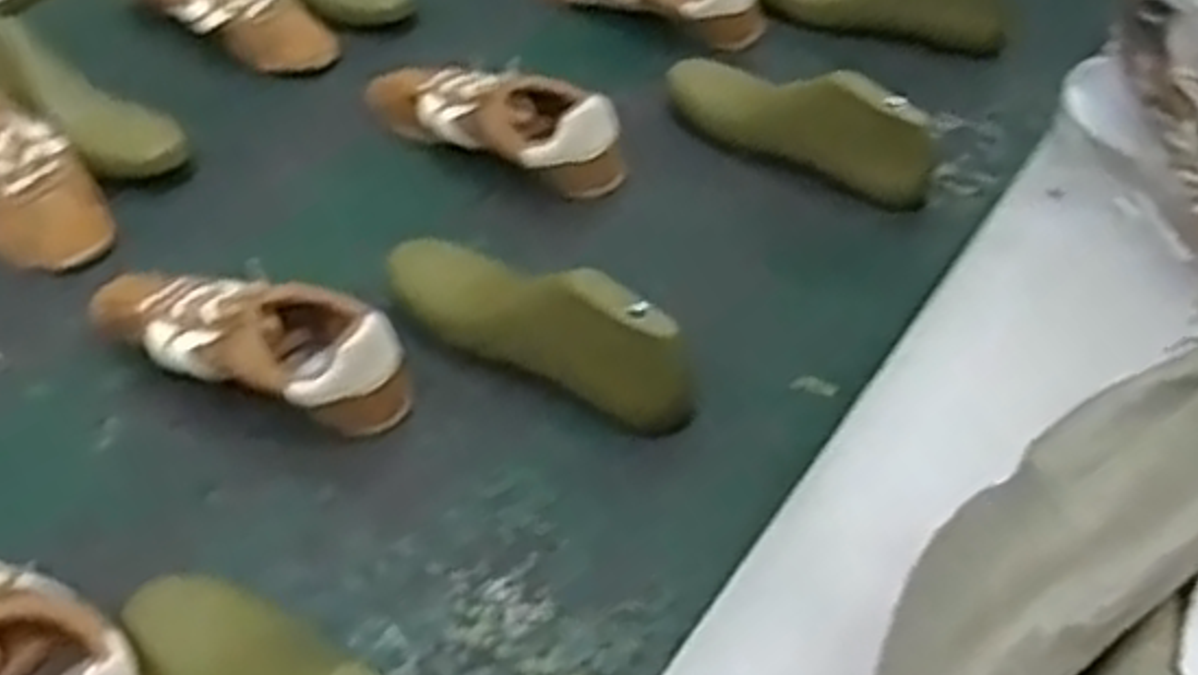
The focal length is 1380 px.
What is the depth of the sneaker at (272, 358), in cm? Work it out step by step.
Edge pixels: (96, 290), (412, 403)
True size across the view ≈ 21.5 cm
Size in pixels = √((412 - 96)² + (403 - 290)²) = 336 px
Depth = focal length · true size / size in pixels = 1380 · 21.5 / 336 = 88.3 cm
